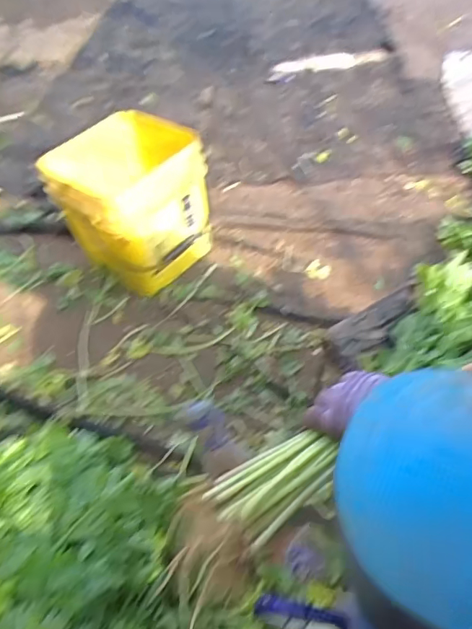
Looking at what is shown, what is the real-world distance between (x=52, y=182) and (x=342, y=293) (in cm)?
61.0

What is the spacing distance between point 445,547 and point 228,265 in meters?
0.86

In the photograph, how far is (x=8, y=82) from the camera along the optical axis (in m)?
1.75

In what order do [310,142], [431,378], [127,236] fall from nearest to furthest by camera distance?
1. [431,378]
2. [127,236]
3. [310,142]

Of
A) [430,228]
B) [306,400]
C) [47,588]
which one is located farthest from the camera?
[430,228]

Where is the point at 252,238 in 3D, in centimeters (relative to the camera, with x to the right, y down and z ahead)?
(3.9, -17.7, 113.1)

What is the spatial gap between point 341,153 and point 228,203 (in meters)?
0.39

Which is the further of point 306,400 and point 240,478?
point 306,400

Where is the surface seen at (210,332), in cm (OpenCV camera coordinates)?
(-4.9, 3.5, 93.1)

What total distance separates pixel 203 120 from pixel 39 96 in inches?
23.18

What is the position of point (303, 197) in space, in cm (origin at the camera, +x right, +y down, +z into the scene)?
(17.3, -30.1, 124.8)

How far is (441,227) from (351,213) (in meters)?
0.21

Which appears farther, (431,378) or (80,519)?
(80,519)

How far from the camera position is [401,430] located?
0.922ft

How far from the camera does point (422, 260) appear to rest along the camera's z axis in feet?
3.55

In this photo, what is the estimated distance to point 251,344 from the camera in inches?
35.66

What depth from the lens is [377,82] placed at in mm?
1691

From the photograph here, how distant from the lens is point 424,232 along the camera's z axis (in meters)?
1.12

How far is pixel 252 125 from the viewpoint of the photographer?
60.22 inches

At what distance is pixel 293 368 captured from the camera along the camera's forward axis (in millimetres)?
864

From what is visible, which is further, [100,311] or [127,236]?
[100,311]

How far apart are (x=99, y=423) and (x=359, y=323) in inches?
18.15

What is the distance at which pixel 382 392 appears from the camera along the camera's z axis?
1.009ft
